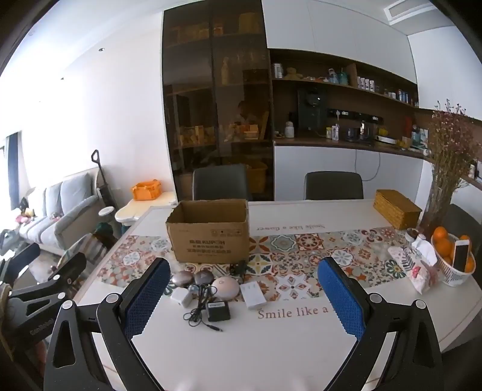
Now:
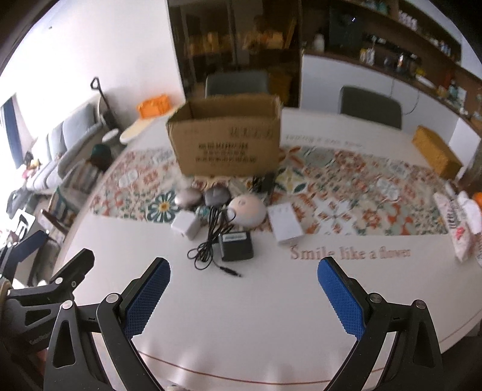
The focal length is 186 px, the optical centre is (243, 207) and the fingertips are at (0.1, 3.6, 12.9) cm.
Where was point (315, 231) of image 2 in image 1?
[276, 298]
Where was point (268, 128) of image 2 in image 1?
[238, 229]
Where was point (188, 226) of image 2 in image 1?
[183, 297]
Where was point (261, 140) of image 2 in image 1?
[234, 237]
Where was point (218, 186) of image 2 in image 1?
[204, 270]
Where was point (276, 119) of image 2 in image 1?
[244, 222]
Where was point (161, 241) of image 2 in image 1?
[162, 307]
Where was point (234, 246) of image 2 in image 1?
[216, 310]
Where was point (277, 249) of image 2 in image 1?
[248, 313]
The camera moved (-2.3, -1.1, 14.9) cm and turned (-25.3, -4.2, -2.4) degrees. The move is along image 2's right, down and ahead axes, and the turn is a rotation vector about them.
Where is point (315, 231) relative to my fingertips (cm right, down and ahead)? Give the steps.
Same point in image 1: (276, 298)
Lens distortion: noticeable, but triangulation still works here
With the camera's turn undone = (276, 298) rotated by (25.3, 4.2, 2.4) degrees = (284, 211)
Shift in x = 284 − 315 = -31 px
Pixels from centre = 284 − 243 = 41 px
Depth = (focal length × move right − pixels from centre × move ahead) / shift = (186 × (-2.3) − 41 × 14.9) / (-31) = (-427.8 − 610.9) / (-31) = -1038.7 / (-31) = 33.5 cm
Right of the camera ≈ 13.6 cm
Down from the camera ≈ 4.6 cm
Offset = (right, down, depth) − fingertips = (13.6, 4.6, 33.5) − (0.1, 3.6, 12.9) = (13.5, 1.0, 20.6) cm
Between the fingers? no
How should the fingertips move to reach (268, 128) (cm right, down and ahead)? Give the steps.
Same point in image 1: (238, 229)
Lens distortion: too large to triangulate
Depth by eye ≈ 31.1 cm
Right of the camera ≈ 4.4 cm
Down from the camera ≈ -14.2 cm
Offset = (right, down, depth) − fingertips = (4.4, -14.2, 31.1) − (0.1, 3.6, 12.9) = (4.3, -17.8, 18.2) cm
Between the fingers? no
